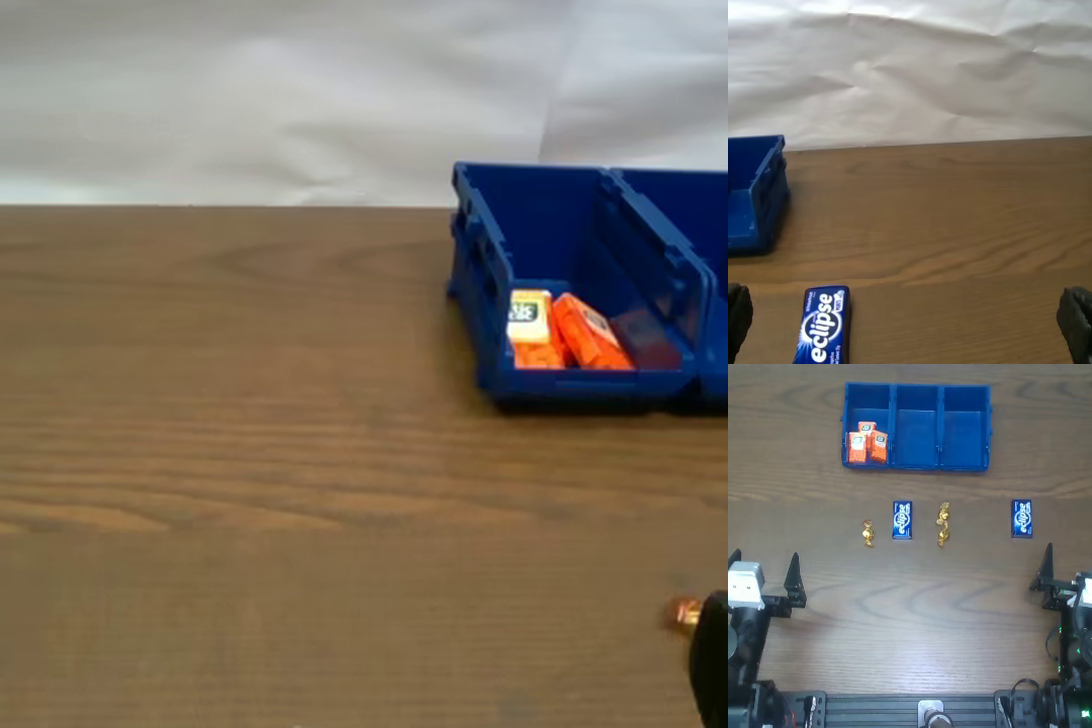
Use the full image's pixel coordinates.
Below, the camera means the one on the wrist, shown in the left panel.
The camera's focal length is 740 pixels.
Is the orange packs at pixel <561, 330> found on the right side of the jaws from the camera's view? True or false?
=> true
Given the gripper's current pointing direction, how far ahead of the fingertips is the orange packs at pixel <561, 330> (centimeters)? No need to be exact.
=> 31 centimeters
